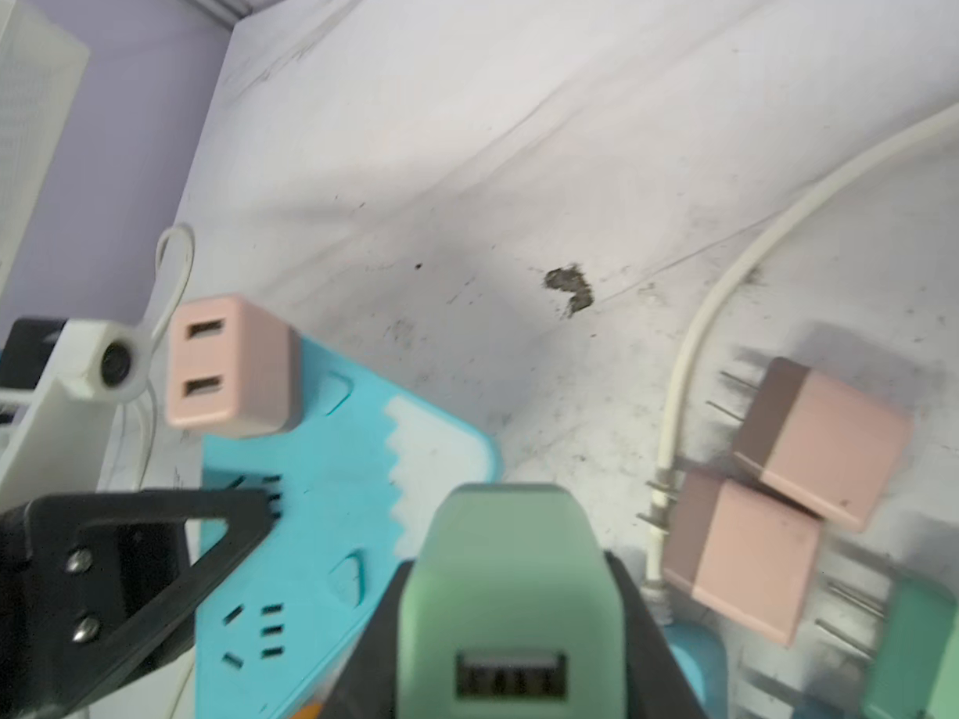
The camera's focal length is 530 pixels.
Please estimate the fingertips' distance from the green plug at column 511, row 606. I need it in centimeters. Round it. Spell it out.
four centimetres
